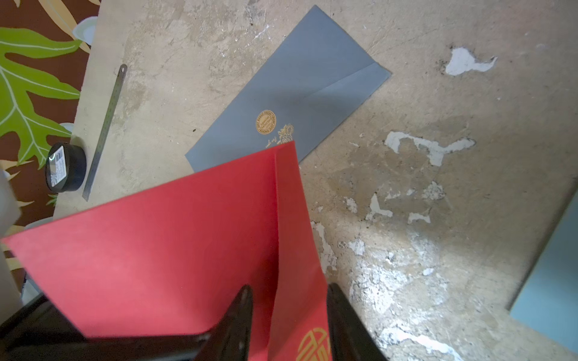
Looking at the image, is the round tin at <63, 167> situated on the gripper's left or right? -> Left.
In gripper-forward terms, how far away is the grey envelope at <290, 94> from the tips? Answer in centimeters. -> 16.4 centimeters.
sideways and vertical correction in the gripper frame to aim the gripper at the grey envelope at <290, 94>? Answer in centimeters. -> Right by 0.2 centimeters, up by 6.8 centimeters.
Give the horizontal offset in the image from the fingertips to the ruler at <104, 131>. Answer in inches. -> Left by 12.1 inches.
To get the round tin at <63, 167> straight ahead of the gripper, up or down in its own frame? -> Down.
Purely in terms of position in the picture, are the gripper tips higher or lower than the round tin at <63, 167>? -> Lower.
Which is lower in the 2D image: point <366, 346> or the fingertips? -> Point <366, 346>.
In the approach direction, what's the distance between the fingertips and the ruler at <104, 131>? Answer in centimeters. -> 27.1 centimeters.
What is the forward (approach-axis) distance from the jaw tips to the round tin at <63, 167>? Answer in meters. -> 0.244 meters.
